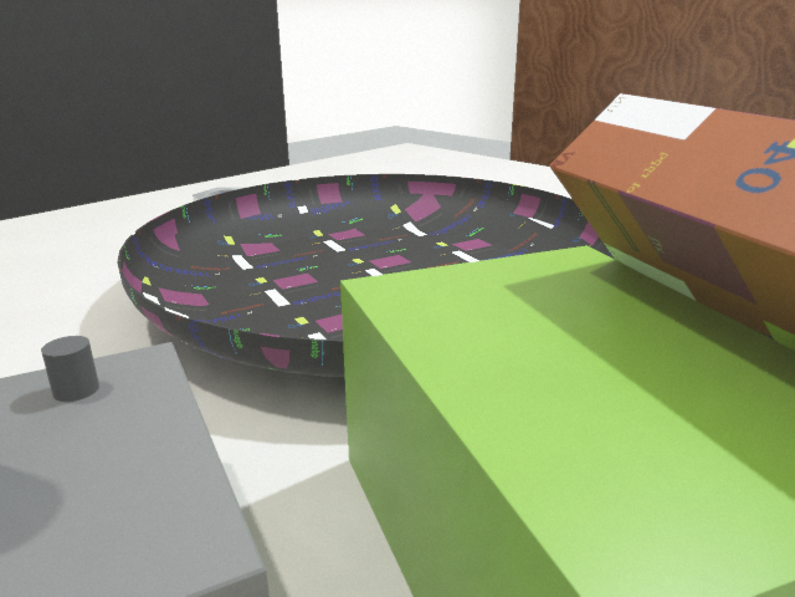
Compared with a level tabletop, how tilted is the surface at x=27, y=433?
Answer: 0 deg
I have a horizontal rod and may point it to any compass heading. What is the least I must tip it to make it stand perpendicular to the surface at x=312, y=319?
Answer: 90 deg
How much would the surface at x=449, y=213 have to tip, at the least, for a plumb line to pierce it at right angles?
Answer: 30 deg
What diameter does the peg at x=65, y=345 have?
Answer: 10 millimetres
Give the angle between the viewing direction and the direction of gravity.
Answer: 66 deg
